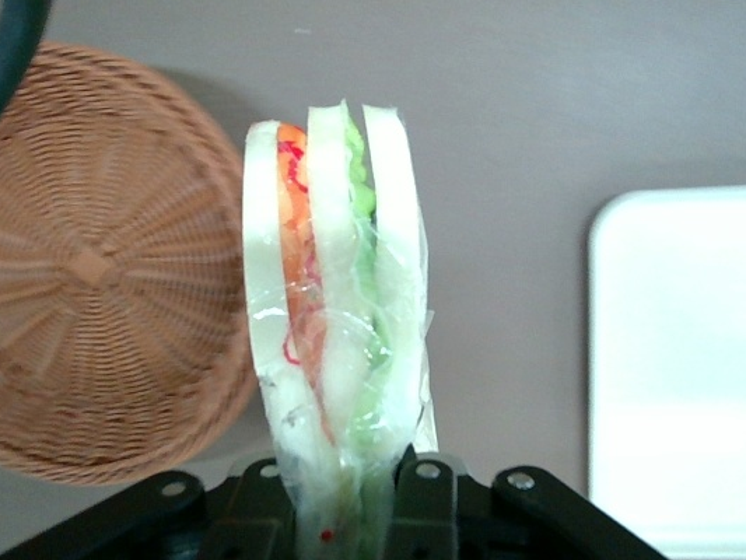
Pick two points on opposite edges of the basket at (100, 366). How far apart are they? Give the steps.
Physical span ~ 28.2 cm
Edge pixels: (100, 52), (100, 483)
Span in the image = 483 - 52 = 431 px
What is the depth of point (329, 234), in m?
0.121
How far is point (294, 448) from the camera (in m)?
0.113
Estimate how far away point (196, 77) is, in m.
0.375
